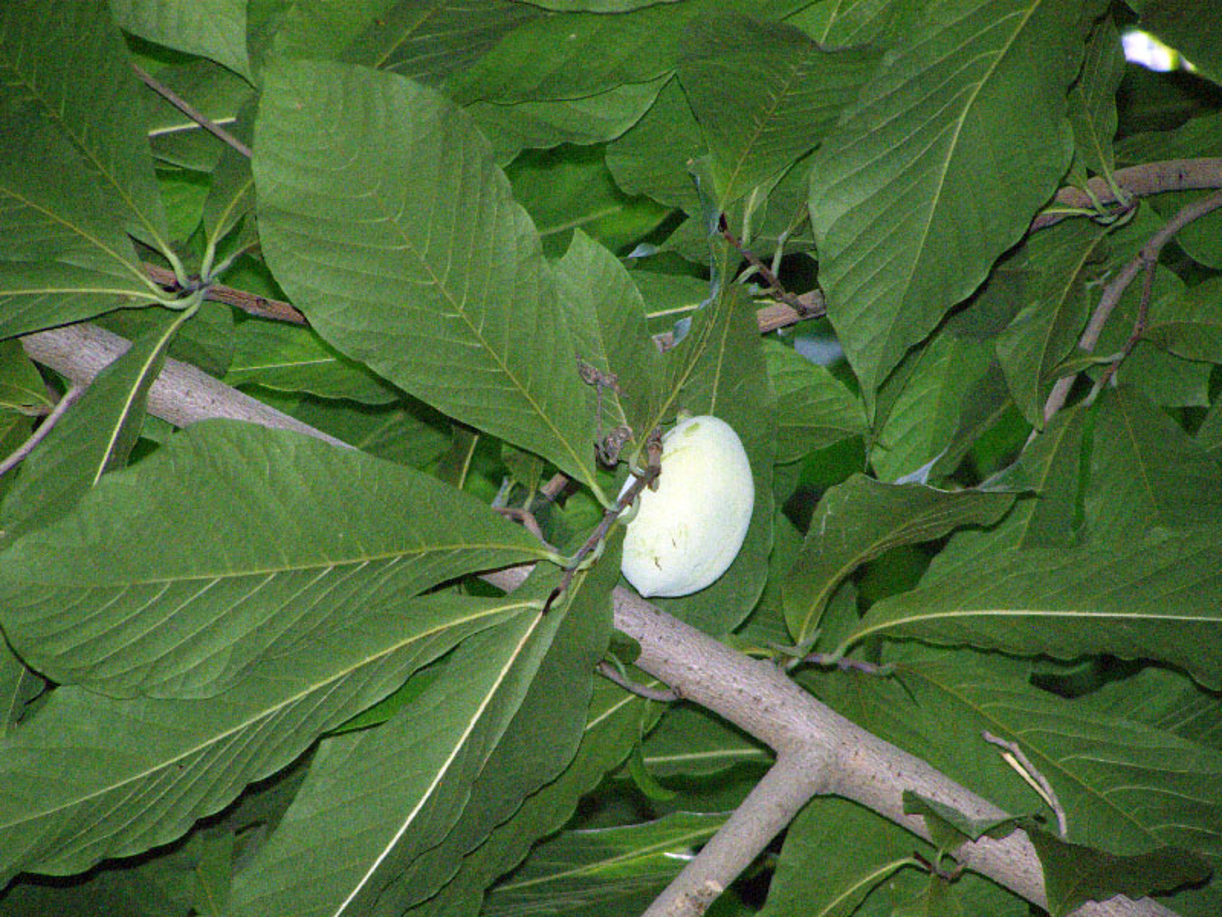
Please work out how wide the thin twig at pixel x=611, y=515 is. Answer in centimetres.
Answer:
To fit around the thin twig at pixel x=611, y=515, the fingers should spread 0.5 centimetres.
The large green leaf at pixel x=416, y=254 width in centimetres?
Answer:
The large green leaf at pixel x=416, y=254 has a width of 9.4 centimetres.
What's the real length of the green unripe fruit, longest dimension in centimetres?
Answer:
Measured along its longest side, the green unripe fruit is about 8.2 centimetres.
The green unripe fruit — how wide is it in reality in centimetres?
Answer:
A grasp on the green unripe fruit requires a jaw opening of about 5.8 centimetres.
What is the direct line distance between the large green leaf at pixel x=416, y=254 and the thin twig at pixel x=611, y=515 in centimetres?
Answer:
distance from the large green leaf at pixel x=416, y=254 to the thin twig at pixel x=611, y=515 is roughly 14.5 centimetres
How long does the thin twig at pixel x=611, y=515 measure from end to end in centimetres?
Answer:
Measured along its longest side, the thin twig at pixel x=611, y=515 is about 9.4 centimetres.
